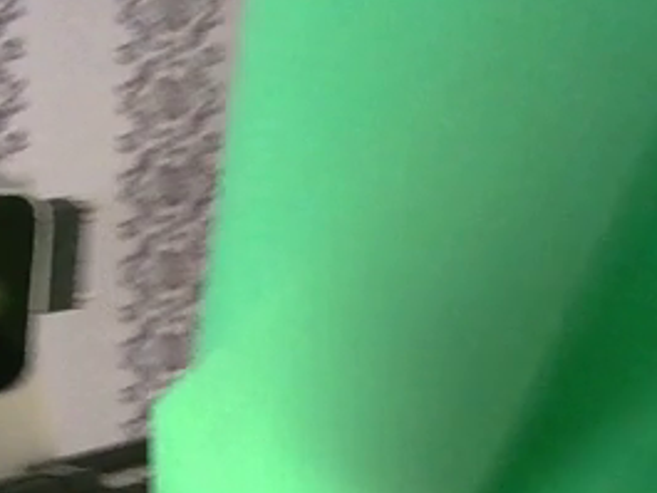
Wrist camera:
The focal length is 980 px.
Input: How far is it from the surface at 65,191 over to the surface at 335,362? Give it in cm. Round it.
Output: 58 cm
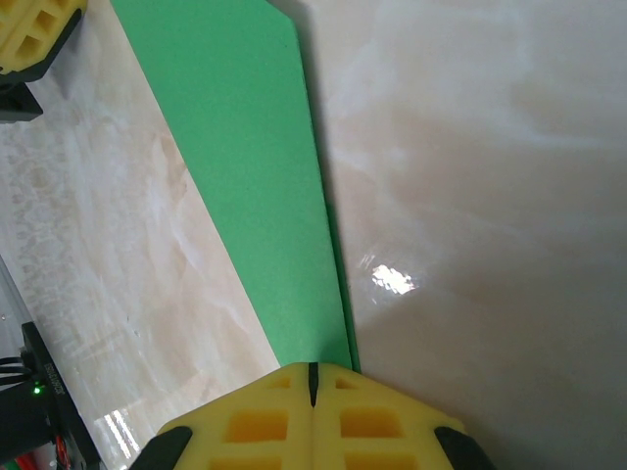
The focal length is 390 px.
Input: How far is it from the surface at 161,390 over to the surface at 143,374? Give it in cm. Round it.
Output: 2 cm
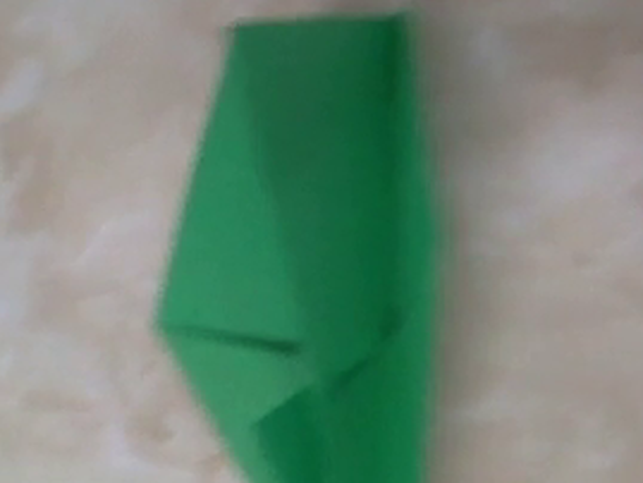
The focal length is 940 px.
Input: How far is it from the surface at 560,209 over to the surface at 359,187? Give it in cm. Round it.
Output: 6 cm
